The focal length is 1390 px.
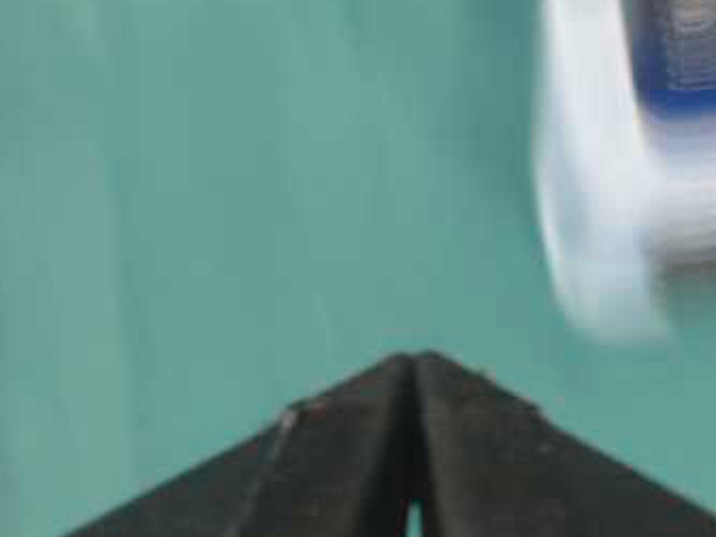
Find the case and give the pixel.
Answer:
[587, 177]

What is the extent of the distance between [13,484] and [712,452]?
21.7cm

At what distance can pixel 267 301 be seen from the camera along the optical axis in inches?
17.34

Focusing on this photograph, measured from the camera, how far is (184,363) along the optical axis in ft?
1.44

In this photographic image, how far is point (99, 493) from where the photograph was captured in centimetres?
43.3

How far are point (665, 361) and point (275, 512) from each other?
0.34 metres

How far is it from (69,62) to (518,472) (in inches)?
15.05

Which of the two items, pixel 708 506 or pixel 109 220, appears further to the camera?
pixel 109 220

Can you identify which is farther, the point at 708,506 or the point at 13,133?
the point at 13,133

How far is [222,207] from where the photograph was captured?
449 millimetres

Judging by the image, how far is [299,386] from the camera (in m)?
0.43

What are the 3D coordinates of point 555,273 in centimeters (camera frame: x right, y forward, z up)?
(6.1, 43.1, -0.2)

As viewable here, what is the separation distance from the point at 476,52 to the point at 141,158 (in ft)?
0.37

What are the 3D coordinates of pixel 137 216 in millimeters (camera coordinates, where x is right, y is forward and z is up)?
(-71, 451, 17)

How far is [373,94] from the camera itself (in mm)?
451

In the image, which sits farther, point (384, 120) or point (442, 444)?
point (384, 120)

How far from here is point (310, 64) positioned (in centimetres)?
45.6

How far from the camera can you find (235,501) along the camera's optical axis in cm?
10.3
